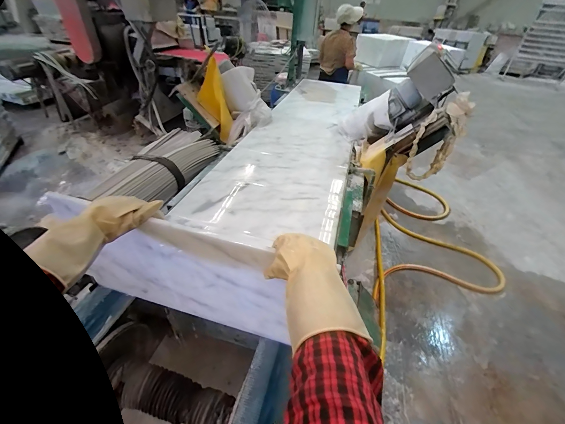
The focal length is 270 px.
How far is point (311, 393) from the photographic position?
0.808 ft

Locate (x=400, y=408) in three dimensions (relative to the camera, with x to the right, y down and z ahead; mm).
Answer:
(526, 873, 1185)

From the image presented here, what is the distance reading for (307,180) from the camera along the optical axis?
3.932 feet

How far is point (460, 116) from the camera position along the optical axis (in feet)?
4.08

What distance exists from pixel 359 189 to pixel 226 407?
1.01m

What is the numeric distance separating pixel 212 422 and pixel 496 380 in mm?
1436

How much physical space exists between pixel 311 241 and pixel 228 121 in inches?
55.50

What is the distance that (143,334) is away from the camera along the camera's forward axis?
0.84m

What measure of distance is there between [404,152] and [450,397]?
119.7cm

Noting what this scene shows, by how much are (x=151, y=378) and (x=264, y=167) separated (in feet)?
2.97

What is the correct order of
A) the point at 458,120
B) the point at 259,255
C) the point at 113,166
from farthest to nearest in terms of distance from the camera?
the point at 113,166, the point at 458,120, the point at 259,255

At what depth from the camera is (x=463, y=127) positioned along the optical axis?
1.26 m

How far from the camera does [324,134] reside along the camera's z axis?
1673 millimetres

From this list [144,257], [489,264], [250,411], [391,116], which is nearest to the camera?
[250,411]

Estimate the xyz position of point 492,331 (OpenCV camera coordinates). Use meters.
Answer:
(1.189, 0.673, 1.508)

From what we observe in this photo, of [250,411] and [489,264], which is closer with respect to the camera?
[250,411]

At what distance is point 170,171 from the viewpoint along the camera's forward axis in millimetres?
1268

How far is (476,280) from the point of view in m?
1.78

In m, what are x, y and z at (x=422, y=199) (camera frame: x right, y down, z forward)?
(1.392, -0.128, 2.654)

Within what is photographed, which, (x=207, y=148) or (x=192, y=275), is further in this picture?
(x=207, y=148)

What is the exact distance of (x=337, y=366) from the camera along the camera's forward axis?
0.26 meters

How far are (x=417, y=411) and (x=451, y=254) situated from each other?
107.1cm

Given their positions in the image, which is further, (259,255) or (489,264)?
(489,264)
